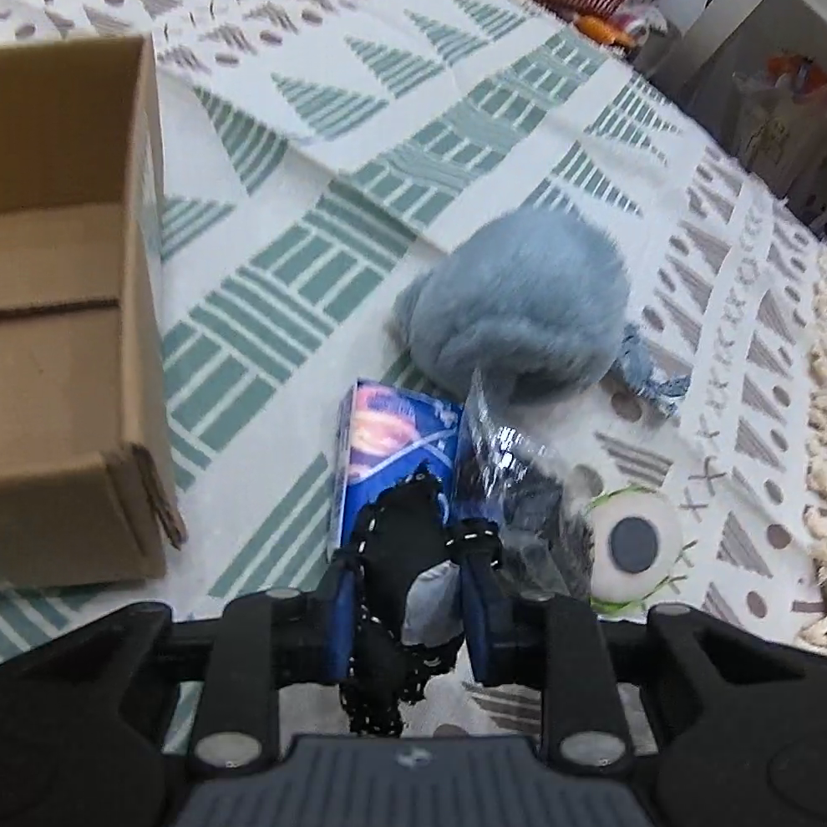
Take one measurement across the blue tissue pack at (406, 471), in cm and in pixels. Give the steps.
True size ≈ 4.4 cm
Edges: (336, 462), (452, 478)
Apparent size = sqrt((452 - 336)^2 + (478 - 462)^2) = 117 px
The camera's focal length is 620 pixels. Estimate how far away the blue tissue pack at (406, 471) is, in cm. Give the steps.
Distance = focal length * true size / apparent size = 620 * 4.4 / 117 = 23.3 cm
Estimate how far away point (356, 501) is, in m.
0.221
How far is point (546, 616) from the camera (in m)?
0.100
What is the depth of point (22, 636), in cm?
16.7
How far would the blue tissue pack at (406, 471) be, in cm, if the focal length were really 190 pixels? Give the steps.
Distance = focal length * true size / apparent size = 190 * 4.4 / 117 = 7.1 cm
